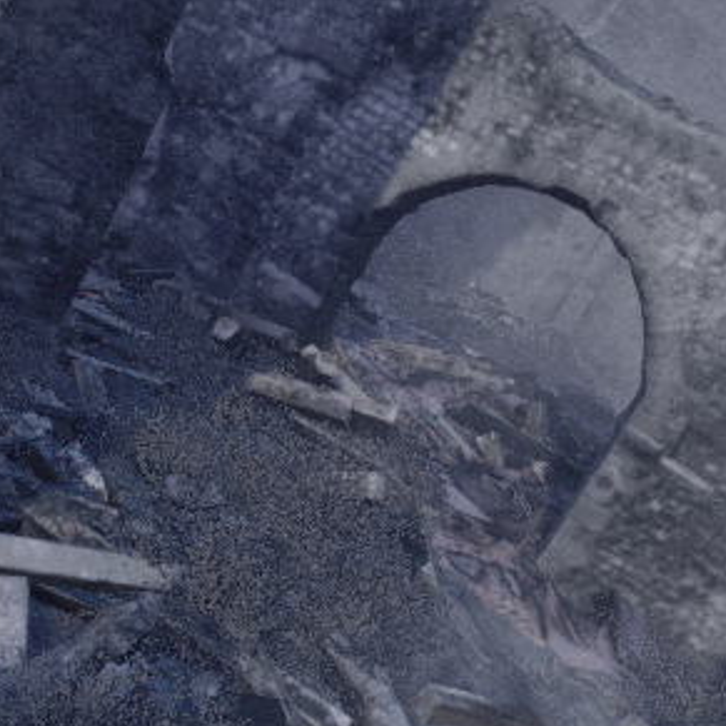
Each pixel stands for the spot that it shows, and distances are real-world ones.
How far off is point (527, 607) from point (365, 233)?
352 centimetres

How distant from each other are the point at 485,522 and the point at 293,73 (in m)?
4.59

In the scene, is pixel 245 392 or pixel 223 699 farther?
pixel 245 392

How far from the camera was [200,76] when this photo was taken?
7759 mm

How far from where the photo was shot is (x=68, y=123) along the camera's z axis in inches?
205

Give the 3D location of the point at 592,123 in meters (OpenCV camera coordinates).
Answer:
(1.97, -2.07, 6.57)

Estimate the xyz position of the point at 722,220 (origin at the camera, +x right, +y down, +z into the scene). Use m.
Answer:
(2.90, -1.17, 6.29)

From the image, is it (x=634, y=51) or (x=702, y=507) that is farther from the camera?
(x=634, y=51)

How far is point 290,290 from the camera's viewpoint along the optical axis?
767 cm

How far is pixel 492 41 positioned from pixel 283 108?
2104 mm

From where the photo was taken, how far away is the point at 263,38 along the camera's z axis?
7.52m

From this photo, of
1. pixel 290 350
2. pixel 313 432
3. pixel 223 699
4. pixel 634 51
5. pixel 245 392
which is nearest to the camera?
pixel 223 699

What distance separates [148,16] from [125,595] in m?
3.58

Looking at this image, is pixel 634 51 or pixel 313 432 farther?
pixel 634 51

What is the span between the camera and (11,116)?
500 cm

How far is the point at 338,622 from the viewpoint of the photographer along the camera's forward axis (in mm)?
4661

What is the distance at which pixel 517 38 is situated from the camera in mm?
6732

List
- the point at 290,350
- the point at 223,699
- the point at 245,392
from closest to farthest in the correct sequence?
the point at 223,699 → the point at 245,392 → the point at 290,350

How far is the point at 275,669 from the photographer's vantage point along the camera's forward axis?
4.07 m

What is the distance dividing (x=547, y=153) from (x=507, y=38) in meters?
1.11

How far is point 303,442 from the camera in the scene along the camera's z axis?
613cm

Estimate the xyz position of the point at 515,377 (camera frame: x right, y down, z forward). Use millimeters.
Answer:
(2134, 140, 11228)

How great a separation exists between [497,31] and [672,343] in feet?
10.1
